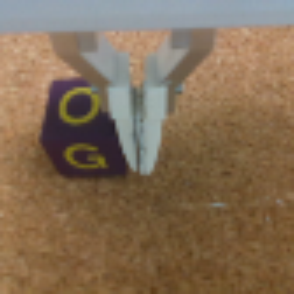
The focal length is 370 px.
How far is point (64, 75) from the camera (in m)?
0.228
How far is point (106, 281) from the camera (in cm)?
16.3
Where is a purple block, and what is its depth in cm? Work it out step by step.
Location: (92, 148)
Edge pixels: (43, 126), (113, 126)
Apparent span = 113 - 43 = 70 px
True span ~ 3.0 cm
Depth = focal length * true span / apparent span = 370 * 3.0 / 70 = 15.9 cm
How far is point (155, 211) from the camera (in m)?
0.182
